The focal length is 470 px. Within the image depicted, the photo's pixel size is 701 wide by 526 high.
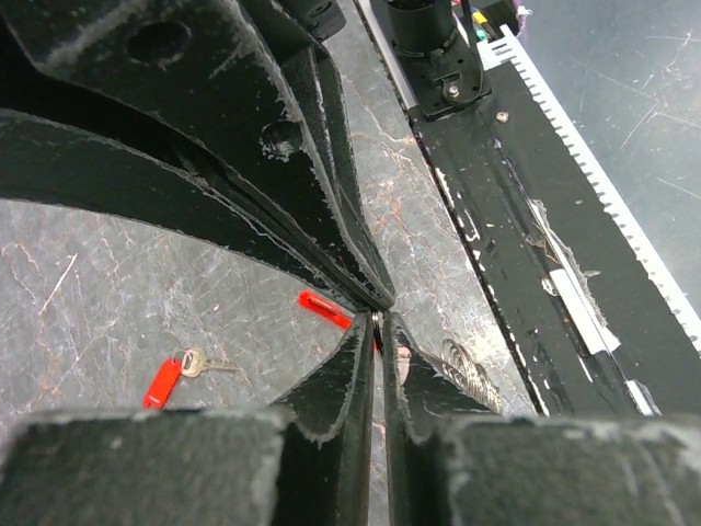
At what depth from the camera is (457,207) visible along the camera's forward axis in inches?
16.08

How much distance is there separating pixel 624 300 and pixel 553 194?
10.4cm

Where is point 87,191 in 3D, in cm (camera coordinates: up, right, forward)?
(1.2, -4.4, 8.2)

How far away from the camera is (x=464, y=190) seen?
413 millimetres

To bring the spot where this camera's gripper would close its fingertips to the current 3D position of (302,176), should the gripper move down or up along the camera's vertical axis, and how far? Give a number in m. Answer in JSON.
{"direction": "up", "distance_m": 0.037}

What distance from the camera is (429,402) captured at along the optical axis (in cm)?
8.0

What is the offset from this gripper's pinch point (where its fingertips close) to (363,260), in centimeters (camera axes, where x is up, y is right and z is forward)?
(2.0, -0.5, -1.9)

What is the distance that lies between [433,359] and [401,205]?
0.143 metres

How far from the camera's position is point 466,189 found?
16.27 inches

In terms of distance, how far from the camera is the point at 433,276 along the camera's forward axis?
1.276 ft

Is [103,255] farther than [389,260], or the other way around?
[103,255]

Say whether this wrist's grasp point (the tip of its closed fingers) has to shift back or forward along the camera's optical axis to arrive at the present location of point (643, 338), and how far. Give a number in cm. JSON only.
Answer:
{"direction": "forward", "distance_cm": 17.3}

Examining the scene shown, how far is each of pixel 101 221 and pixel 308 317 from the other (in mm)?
271

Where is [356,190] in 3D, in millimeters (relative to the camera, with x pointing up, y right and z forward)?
(23, 2, 148)

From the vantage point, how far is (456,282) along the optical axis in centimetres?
38.1

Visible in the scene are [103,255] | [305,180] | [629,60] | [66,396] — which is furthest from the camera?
[103,255]

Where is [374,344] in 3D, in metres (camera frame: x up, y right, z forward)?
(-0.021, 0.006, 0.121)

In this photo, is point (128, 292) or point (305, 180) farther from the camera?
point (128, 292)

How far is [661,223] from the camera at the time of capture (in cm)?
35.1

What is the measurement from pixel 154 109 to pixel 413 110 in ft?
1.385

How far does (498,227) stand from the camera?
1.278 ft

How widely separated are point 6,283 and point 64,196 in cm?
54.2

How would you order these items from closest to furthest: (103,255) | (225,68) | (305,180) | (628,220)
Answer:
(225,68)
(305,180)
(628,220)
(103,255)

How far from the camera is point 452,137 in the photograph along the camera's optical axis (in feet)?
1.436

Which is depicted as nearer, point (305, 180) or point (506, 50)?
point (305, 180)

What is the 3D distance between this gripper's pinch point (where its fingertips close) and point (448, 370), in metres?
0.224

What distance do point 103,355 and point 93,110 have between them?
1.425ft
